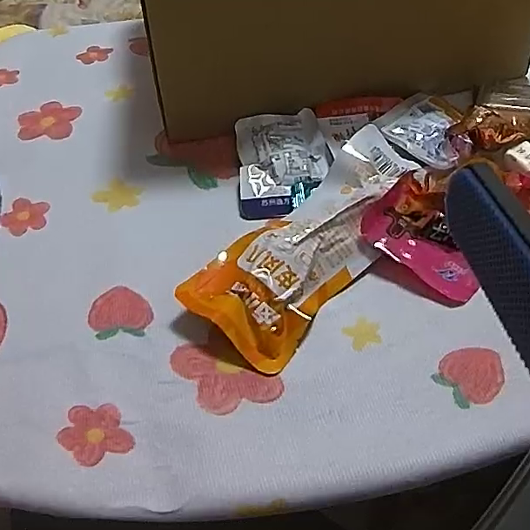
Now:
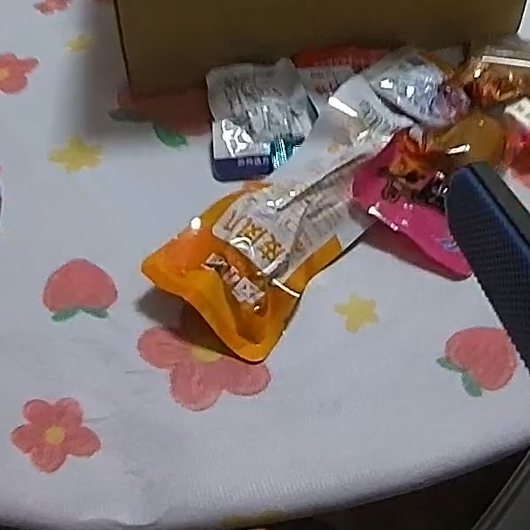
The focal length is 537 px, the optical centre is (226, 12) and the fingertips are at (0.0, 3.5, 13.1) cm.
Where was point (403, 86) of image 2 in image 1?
[413, 132]
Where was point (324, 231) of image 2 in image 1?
[336, 263]
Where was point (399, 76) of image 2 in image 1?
[410, 122]
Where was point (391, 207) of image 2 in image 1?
[395, 242]
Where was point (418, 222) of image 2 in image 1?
[419, 255]
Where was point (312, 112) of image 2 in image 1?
[329, 157]
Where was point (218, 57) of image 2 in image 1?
[246, 107]
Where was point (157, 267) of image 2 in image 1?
[189, 293]
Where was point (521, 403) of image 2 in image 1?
[513, 412]
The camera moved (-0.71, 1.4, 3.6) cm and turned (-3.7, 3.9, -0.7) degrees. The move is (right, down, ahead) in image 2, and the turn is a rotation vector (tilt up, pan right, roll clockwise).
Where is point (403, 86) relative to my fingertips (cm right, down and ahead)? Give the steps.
Same point in image 1: (413, 132)
Lens distortion: too large to triangulate
Depth ≈ 31.2 cm
Right of the camera ≈ 10.7 cm
Down from the camera ≈ 4.5 cm
Offset = (right, down, depth) − fingertips = (10.7, 4.5, 31.2) − (0.0, 3.5, 13.1) = (10.7, 1.0, 18.1) cm
Would closing now pinch that exact spot? no
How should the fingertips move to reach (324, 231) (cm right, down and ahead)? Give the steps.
Same point in image 1: (336, 263)
Lens distortion: too large to triangulate
Depth ≈ 23.2 cm
Right of the camera ≈ 4.6 cm
Down from the camera ≈ 10.2 cm
Offset = (right, down, depth) − fingertips = (4.6, 10.2, 23.2) − (0.0, 3.5, 13.1) = (4.6, 6.7, 10.1) cm
Would closing now pinch that exact spot? no
